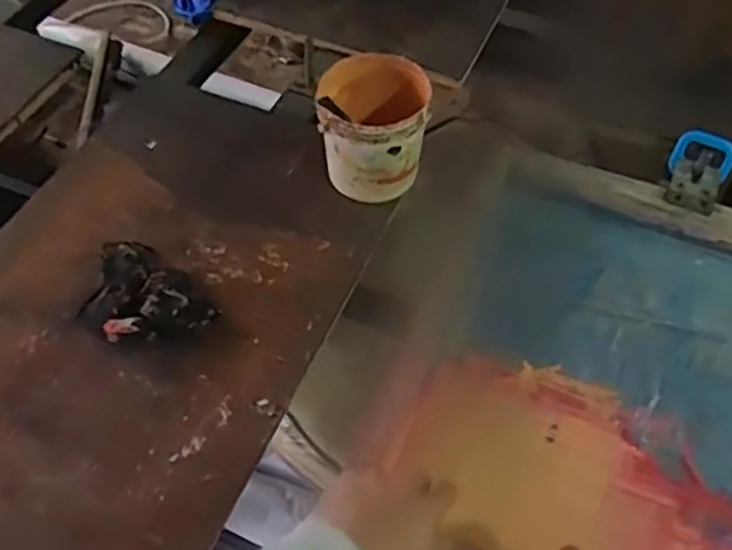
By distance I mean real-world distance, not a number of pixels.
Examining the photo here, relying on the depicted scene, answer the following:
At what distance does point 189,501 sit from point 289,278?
0.845 ft

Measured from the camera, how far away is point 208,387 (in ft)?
2.291

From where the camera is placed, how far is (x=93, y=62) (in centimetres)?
224.4

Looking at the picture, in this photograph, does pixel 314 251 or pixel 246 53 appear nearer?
pixel 314 251

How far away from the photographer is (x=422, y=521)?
19.69 inches

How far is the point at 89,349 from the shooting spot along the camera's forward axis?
2.358 ft

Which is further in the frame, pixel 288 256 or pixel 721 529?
pixel 288 256

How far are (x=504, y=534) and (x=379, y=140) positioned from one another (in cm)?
40.8

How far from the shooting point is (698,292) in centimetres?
78.4

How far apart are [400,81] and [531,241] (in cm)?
24.4

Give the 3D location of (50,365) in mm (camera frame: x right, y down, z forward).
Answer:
(-317, 91, 709)

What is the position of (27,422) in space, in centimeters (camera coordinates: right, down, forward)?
(-32.6, 14.2, 68.0)

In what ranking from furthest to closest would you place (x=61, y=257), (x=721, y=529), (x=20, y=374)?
1. (x=61, y=257)
2. (x=20, y=374)
3. (x=721, y=529)

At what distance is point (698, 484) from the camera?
0.646 meters

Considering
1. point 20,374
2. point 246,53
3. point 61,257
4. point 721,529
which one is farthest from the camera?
point 246,53

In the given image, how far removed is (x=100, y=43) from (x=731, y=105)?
1.941 metres

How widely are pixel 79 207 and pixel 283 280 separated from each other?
0.259 m

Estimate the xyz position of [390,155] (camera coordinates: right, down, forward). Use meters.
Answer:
(0.027, -0.133, 0.785)

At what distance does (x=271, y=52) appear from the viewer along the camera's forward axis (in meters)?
2.556

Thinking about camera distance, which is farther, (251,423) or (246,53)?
(246,53)

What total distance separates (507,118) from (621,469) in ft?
5.797

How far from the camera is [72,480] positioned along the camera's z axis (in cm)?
64.4

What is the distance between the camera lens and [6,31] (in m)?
1.116
